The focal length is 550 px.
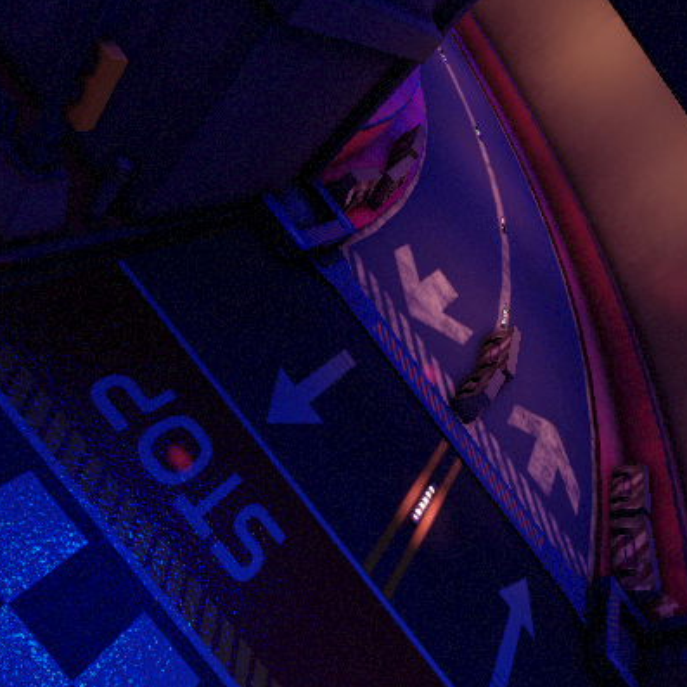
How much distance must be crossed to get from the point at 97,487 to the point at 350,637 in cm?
377

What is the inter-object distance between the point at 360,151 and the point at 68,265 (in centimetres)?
1058

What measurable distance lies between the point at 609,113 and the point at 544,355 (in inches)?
838

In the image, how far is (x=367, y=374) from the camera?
10.6 m

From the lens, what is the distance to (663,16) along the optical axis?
140 inches

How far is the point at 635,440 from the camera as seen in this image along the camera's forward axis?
19.0m

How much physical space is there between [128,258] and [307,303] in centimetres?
349

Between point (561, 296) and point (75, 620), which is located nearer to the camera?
point (75, 620)

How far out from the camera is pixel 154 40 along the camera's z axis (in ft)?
23.0

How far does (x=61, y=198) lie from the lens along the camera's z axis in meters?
6.65

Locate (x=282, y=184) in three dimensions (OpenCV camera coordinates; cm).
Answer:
(-118, -294, 1096)

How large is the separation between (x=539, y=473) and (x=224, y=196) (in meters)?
9.78

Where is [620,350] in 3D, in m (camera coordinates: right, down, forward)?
(11.37, 0.46, 23.42)

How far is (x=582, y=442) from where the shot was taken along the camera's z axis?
16.9m

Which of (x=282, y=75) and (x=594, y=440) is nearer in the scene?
(x=282, y=75)

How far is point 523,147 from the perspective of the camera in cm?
3646

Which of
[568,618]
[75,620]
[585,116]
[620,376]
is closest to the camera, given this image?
[75,620]

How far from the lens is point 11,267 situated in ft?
21.0

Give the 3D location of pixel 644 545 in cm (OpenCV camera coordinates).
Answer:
(740, 506, 1340)

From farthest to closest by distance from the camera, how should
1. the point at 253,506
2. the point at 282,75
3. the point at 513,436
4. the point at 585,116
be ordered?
the point at 585,116, the point at 513,436, the point at 282,75, the point at 253,506

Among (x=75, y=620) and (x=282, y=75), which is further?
(x=282, y=75)

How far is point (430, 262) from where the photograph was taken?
1592 centimetres

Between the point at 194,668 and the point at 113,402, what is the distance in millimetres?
3108
